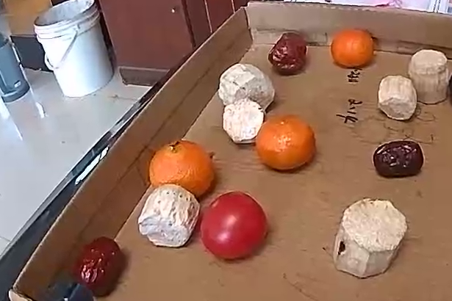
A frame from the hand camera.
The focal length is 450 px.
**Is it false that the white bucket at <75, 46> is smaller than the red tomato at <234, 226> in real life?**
yes

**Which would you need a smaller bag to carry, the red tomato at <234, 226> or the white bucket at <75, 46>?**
the red tomato

